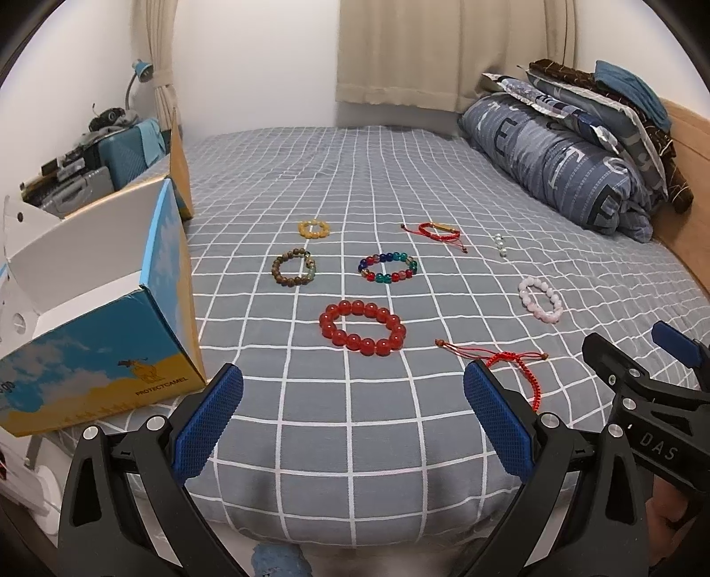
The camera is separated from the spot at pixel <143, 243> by 29.5 cm.
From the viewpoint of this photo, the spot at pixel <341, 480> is 14.9 cm away.
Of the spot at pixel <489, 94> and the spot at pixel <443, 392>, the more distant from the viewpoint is the spot at pixel <489, 94>.
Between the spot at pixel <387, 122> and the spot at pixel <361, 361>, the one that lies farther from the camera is the spot at pixel <387, 122>.
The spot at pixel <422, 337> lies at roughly 25.1 cm from the camera.
